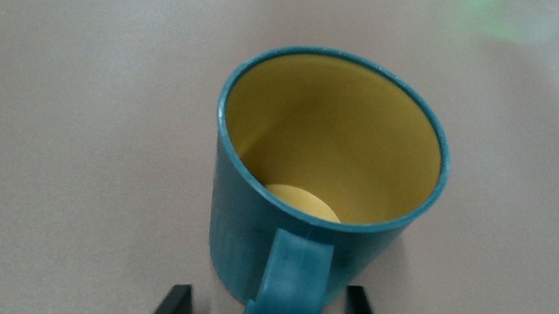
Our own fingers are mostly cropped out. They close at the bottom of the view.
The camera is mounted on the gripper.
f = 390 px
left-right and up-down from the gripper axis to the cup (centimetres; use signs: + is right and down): (2, -3)
